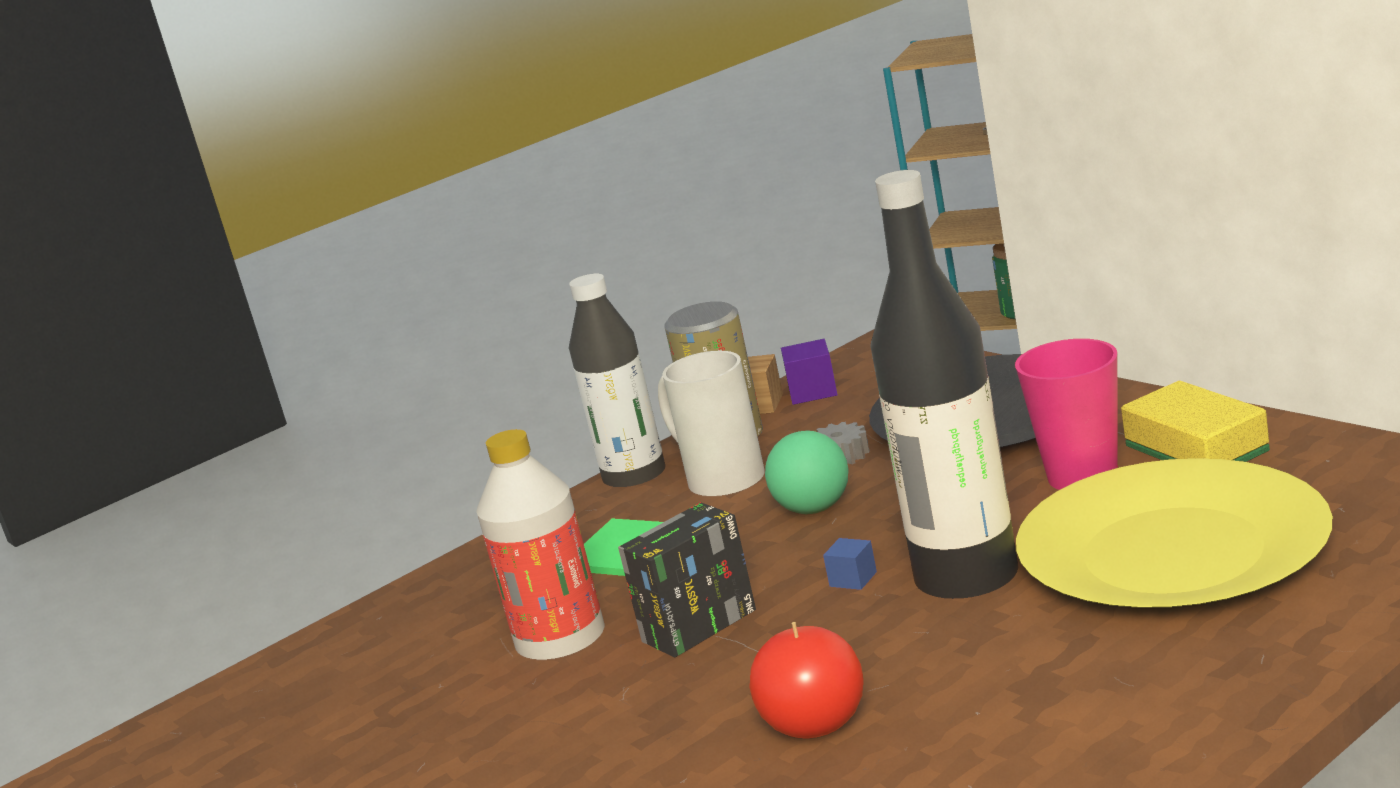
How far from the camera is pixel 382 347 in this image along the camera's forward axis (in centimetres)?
467.0

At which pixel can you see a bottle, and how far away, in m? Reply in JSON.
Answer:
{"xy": [938, 412], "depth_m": 1.208}

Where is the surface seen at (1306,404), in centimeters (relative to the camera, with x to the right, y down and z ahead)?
(57.1, 1.0, 168.2)

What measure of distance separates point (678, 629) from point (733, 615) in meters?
0.050

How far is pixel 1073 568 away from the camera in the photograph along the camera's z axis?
125.3cm

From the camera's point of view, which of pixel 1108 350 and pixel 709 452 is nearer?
pixel 1108 350

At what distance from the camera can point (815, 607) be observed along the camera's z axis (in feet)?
4.248

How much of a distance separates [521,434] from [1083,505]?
41.8 centimetres

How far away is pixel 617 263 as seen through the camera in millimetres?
4921

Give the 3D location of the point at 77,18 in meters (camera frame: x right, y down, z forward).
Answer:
(-1.326, -0.800, 3.803)

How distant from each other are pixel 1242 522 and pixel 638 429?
52.1 centimetres

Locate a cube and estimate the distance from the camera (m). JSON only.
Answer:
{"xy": [809, 371], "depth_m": 1.639}

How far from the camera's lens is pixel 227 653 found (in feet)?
10.579

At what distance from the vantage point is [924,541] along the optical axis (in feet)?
4.124

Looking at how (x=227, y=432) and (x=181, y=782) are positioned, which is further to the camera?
(x=227, y=432)

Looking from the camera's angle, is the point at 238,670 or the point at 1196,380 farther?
the point at 1196,380

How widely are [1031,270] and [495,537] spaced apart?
82.4cm

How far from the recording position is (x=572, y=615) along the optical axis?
51.13 inches

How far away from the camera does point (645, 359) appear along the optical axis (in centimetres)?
417.5
